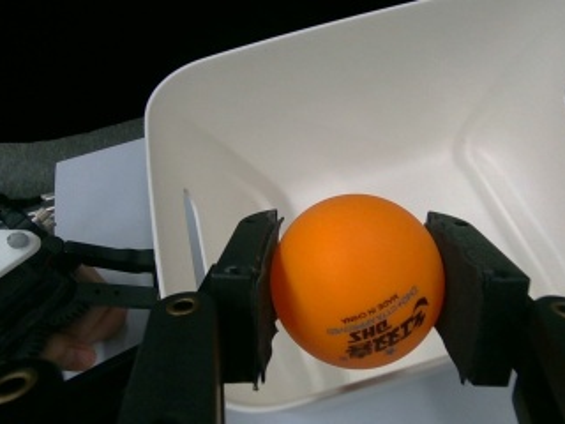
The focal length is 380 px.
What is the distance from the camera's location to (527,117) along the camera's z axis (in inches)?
10.55

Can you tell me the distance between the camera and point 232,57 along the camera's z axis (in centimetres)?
21.3

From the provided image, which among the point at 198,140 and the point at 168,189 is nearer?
the point at 168,189

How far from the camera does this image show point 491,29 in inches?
9.45

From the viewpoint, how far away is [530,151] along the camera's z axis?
0.900 feet

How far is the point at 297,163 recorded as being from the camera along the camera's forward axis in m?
0.303

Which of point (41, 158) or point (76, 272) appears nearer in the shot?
point (76, 272)

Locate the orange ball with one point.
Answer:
(357, 280)

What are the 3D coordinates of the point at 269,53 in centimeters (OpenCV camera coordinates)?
(-0.7, -9.0, 21.9)

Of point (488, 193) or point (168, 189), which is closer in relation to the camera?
point (168, 189)

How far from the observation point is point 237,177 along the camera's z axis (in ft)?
0.962

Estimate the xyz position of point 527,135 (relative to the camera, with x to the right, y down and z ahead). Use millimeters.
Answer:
(184, -58, 274)

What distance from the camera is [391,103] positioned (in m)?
0.276

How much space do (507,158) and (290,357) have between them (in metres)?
0.232

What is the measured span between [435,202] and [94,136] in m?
1.244

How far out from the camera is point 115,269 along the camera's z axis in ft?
0.738

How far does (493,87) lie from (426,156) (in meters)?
0.074

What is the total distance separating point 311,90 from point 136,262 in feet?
0.488
